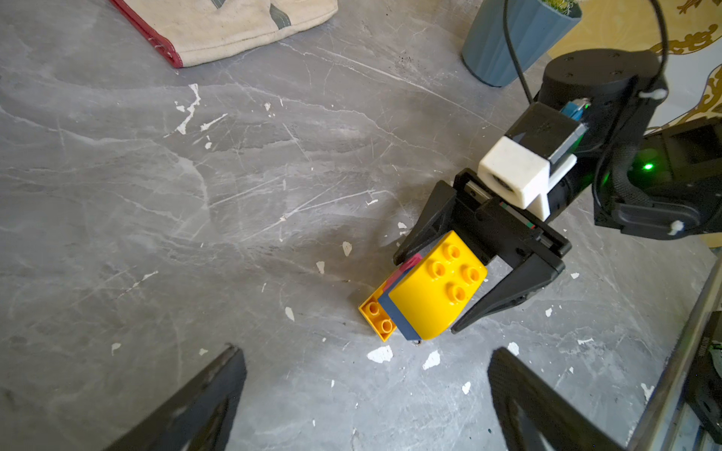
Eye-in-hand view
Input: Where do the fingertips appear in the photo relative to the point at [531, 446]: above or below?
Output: above
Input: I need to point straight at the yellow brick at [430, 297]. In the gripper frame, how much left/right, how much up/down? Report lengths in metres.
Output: right by 0.040 and down by 0.021
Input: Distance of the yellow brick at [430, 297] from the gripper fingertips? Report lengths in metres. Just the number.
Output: 0.070
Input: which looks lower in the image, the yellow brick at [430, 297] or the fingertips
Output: the fingertips
